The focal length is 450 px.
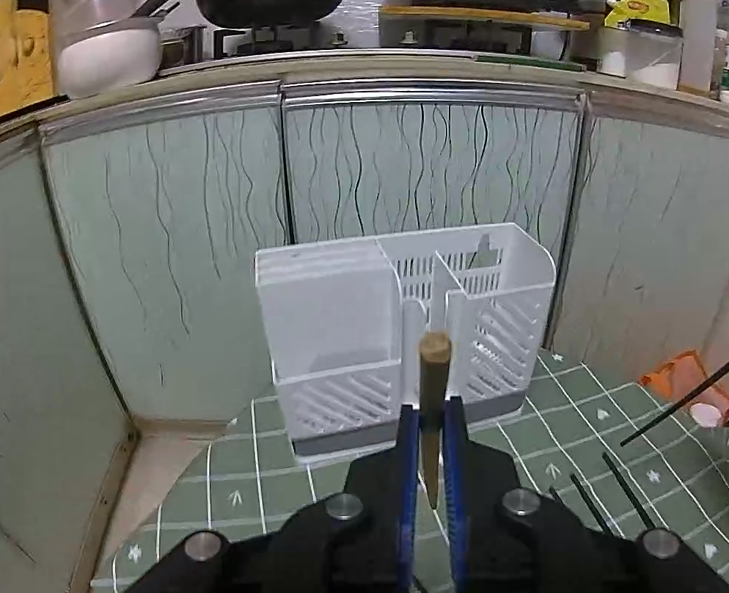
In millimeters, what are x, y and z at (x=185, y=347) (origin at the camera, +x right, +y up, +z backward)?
(-349, -95, -821)

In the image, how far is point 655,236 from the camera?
0.681 metres

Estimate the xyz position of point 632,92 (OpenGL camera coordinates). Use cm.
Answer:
(40.2, 32.3, -55.6)

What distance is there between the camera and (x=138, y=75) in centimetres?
60.0

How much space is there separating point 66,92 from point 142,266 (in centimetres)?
34.1

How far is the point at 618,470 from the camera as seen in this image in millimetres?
364

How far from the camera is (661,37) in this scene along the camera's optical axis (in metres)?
0.566

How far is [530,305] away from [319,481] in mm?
244

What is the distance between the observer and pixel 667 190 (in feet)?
2.080

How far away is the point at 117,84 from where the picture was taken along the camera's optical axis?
583mm

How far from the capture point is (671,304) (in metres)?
0.758

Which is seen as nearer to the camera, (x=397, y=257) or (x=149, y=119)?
(x=397, y=257)

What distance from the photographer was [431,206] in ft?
2.233

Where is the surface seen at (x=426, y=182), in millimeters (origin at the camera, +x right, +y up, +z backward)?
(91, 172, -662)

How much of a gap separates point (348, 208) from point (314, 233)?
67mm

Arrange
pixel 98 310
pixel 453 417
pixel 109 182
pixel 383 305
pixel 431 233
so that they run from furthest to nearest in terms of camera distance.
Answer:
pixel 98 310 > pixel 109 182 > pixel 431 233 > pixel 383 305 > pixel 453 417

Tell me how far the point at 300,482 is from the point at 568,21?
2.778 feet

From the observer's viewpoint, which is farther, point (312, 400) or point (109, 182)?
point (109, 182)

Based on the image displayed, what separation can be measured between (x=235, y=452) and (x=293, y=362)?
133 millimetres

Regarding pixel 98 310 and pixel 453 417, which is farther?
pixel 98 310

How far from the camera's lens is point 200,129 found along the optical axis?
61.4 cm

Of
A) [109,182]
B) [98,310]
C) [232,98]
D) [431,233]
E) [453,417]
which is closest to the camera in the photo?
[453,417]

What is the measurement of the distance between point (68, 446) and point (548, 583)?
89.7cm
